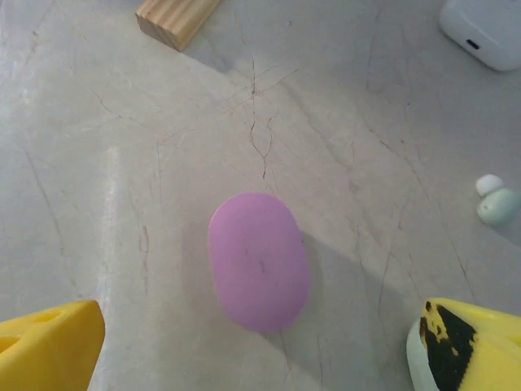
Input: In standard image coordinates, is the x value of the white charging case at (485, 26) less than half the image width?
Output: no
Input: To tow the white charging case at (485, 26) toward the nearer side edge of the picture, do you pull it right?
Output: yes
